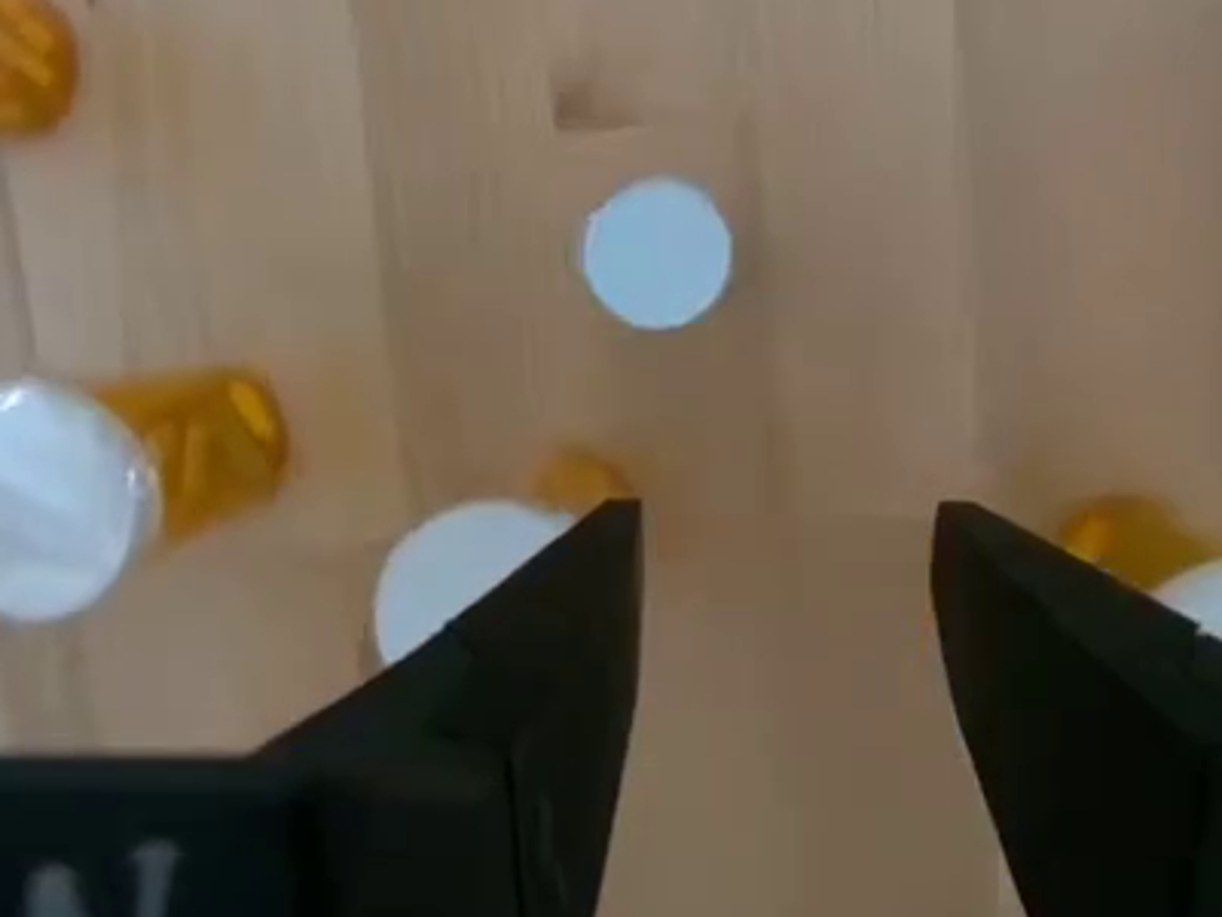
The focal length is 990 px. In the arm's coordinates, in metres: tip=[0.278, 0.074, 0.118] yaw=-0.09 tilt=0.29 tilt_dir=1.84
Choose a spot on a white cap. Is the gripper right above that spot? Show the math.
White cap: at (38, 496)
Where the gripper would land: (802, 405)
Gap right in the picture: about -0.138 m
Gap up in the picture: about -0.010 m
Picture right, in the arm's axes = (cos(yaw), sin(yaw)) = (cos(-0.09), sin(-0.09)) = (0.996, -0.090)
Picture up, in the arm's axes = (-sin(yaw), cos(yaw)) = (0.090, 0.996)
Move = gap right * picture right + gap up * picture up = -0.138 * (0.996, -0.090) + (-0.010) * (0.090, 0.996) = (-0.138, 0.002) m
Goal = tip + move = (0.278, 0.074) + (-0.138, 0.002) = (0.140, 0.076) m
Length of the move = sqrt((-0.138)^2 + 0.002^2) = 0.138 m
Lined up (within 0.02 m)? 0.138 >= 0.02, so no
